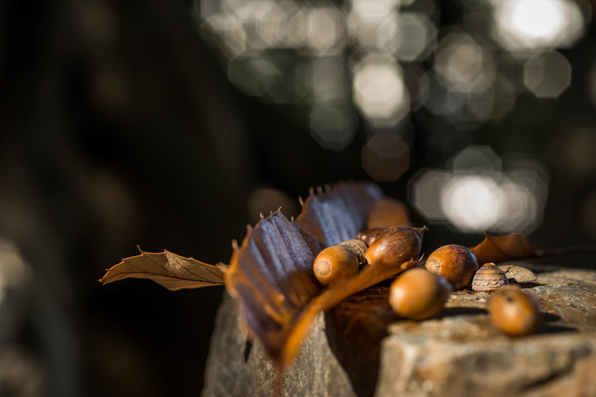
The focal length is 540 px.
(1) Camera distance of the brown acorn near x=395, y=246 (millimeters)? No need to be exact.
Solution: 189 mm
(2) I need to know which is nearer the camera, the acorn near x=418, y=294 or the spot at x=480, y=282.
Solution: the acorn near x=418, y=294
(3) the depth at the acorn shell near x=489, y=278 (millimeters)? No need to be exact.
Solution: 183 mm
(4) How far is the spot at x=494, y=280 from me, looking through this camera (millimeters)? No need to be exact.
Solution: 183 mm
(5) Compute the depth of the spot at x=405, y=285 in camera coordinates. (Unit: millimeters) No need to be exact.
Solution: 151 mm
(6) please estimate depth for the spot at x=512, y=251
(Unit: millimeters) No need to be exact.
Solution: 223 mm
